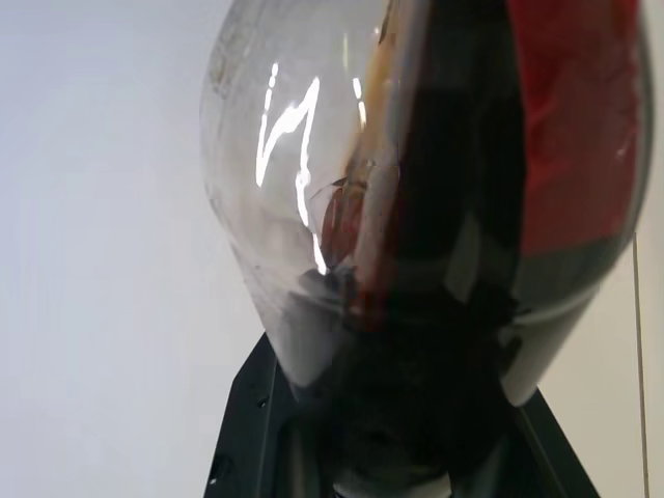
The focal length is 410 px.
How far away from the viewer does the point at (x=287, y=407) sit in mm? Tell me briefly.
Looks like 65 mm.
Depth of the point at (x=572, y=480) from the viewer in mm? Answer in a sentence.
Its depth is about 63 mm.
what is distance of the point at (x=347, y=473) to the camera
(in mm) Tell me briefly.
Approximately 67 mm.
Compute the depth of the point at (x=365, y=473) in camera coordinates. (in mm) Answer in a sentence.
That's 67 mm.
Can you tell how far the point at (x=386, y=467) is from the camera in mm? Tell me briefly.
67 mm, roughly.
The point at (x=535, y=429) — depth in mm? Answer in a sentence.
Its depth is about 68 mm.
Can you tell how far the point at (x=279, y=420) is from the camera in mm? Tell me briefly.
Roughly 64 mm.
